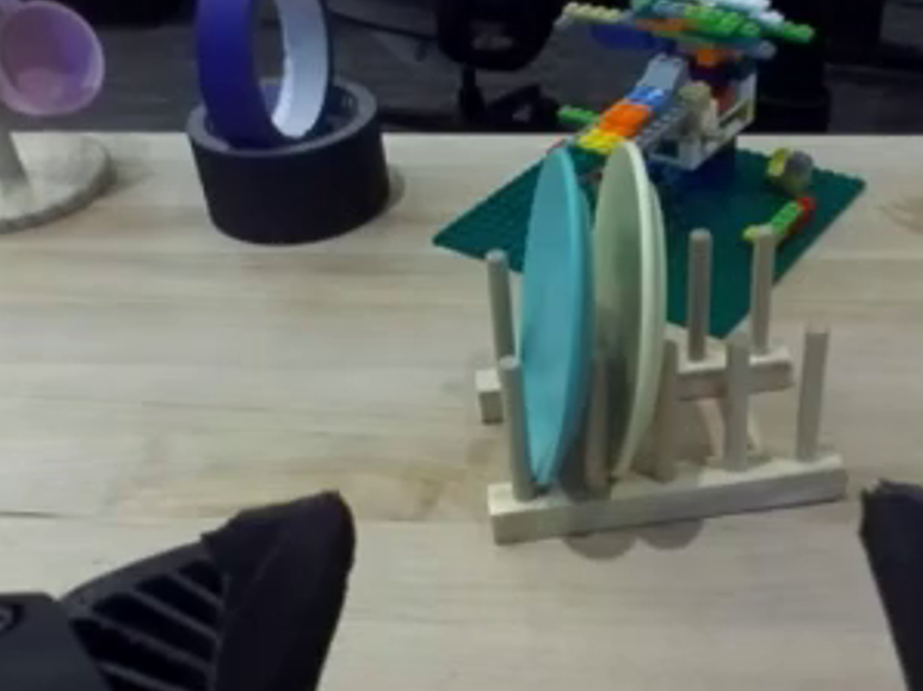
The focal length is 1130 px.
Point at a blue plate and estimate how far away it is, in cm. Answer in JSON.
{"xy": [557, 316], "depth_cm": 35.8}
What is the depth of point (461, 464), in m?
0.427
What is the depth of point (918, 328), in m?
0.488
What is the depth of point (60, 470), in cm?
43.1
